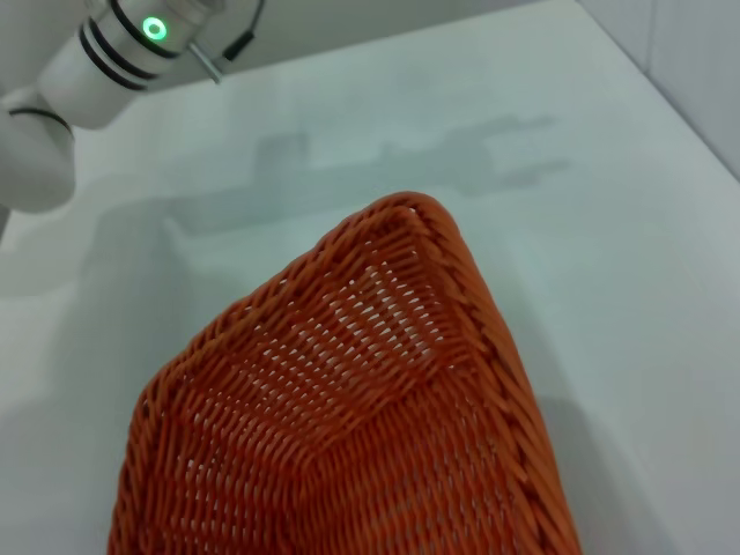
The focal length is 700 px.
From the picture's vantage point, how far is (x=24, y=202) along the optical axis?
1.642 feet

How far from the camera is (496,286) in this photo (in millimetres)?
510
